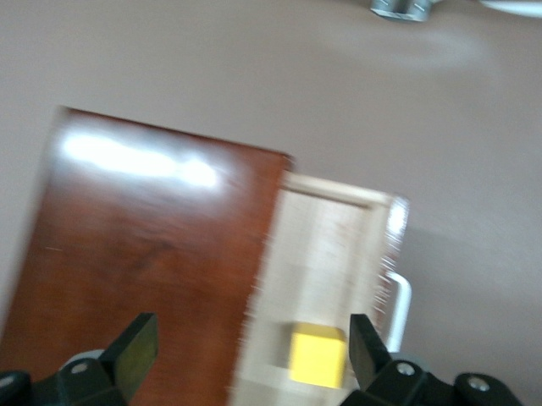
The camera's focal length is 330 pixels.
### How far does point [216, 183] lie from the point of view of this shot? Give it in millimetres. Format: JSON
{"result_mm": 322}

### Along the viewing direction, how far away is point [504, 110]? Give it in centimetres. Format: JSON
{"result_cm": 49.5}

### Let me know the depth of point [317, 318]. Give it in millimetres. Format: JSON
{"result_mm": 384}

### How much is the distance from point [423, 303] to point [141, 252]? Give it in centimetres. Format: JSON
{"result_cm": 40.0}

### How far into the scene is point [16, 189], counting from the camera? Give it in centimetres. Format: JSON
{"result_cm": 59.0}

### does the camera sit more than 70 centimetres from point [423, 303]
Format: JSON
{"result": false}

